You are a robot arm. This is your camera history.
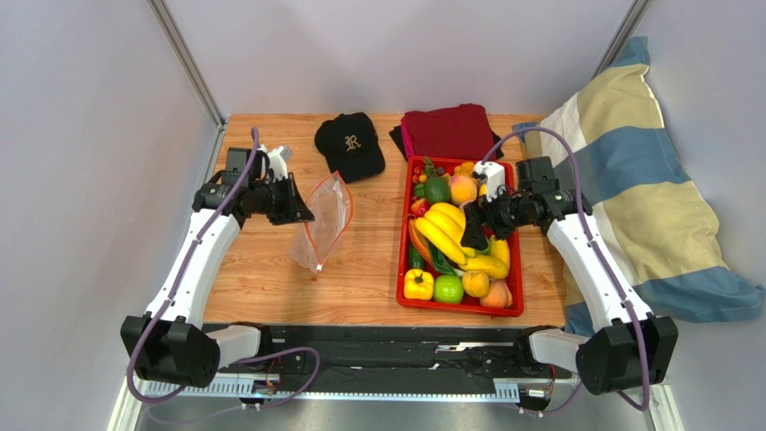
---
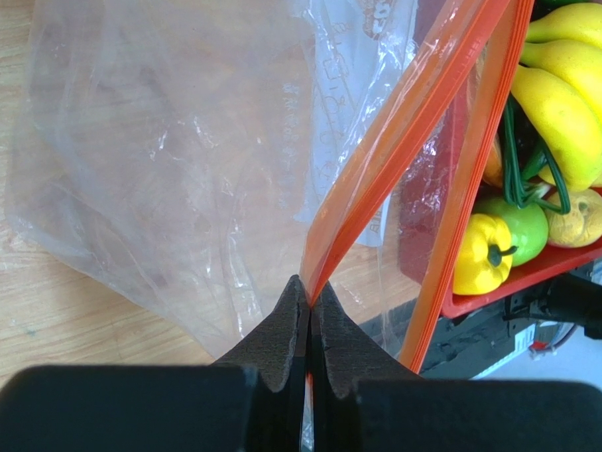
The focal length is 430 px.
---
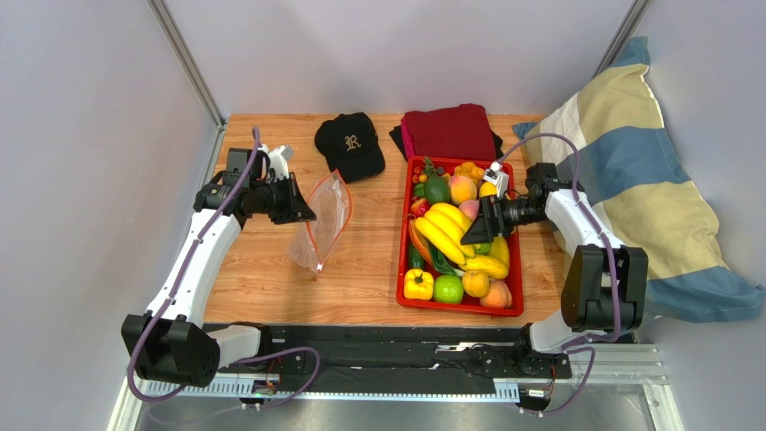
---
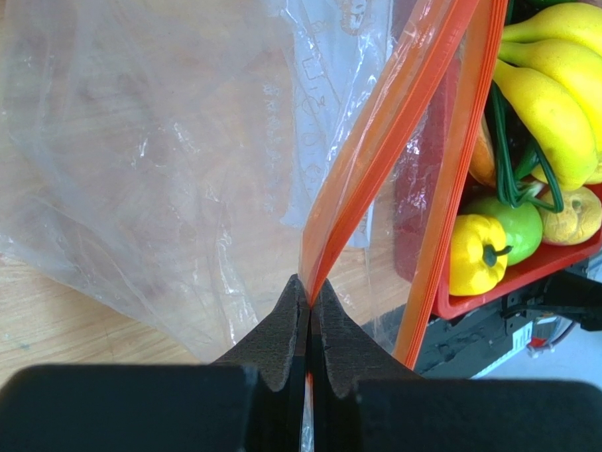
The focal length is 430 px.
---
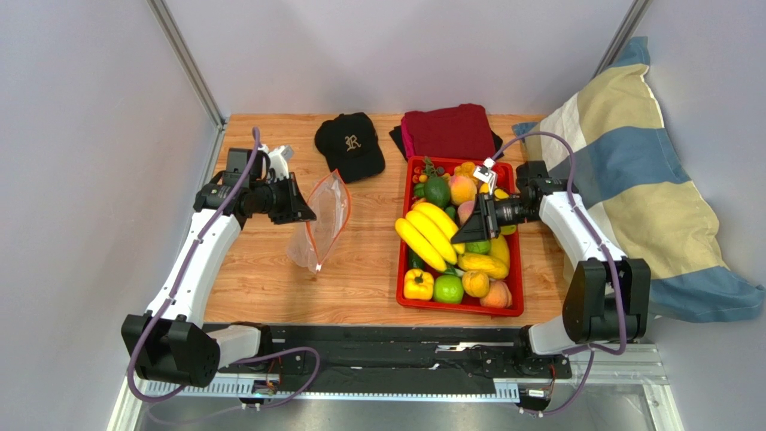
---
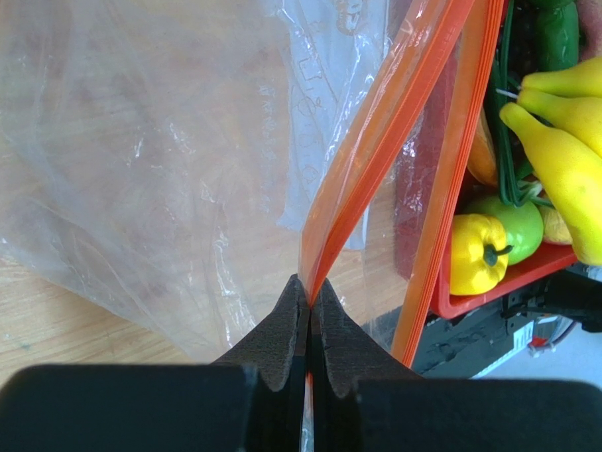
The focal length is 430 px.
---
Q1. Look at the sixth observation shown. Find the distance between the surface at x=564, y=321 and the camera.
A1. It's 66.0 cm away.

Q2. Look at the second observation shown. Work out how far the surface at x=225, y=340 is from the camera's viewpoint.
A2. It's 36.3 cm away.

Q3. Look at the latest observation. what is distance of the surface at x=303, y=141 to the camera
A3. I'd say 35.6 cm.

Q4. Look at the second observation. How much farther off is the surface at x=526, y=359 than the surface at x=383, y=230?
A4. 20.5 cm behind.

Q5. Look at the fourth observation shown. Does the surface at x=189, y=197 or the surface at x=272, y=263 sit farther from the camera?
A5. The surface at x=272, y=263 is deeper.

